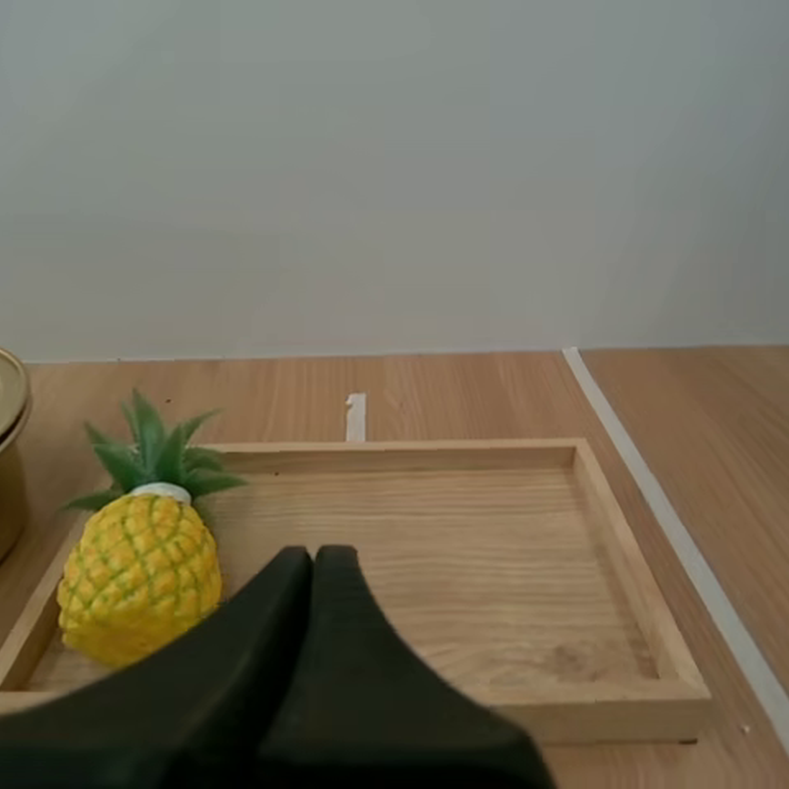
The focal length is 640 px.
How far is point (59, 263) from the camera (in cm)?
45.1
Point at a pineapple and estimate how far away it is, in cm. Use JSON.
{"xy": [142, 574], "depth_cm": 22.3}
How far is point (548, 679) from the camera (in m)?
0.243
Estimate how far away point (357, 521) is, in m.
0.322
